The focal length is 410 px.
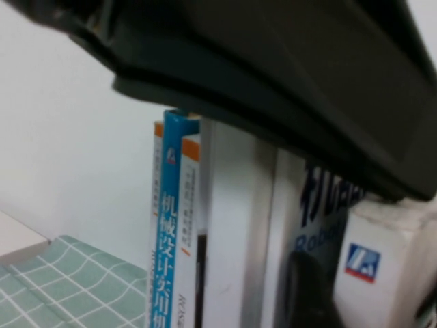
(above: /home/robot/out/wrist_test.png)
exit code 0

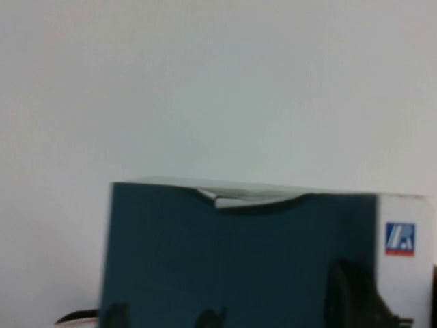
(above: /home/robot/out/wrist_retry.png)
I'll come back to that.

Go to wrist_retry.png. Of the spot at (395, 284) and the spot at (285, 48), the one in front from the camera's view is the spot at (395, 284).
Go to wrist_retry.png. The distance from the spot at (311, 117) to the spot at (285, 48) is 5.8 centimeters.
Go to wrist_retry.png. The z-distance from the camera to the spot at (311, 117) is 31.6 centimeters.
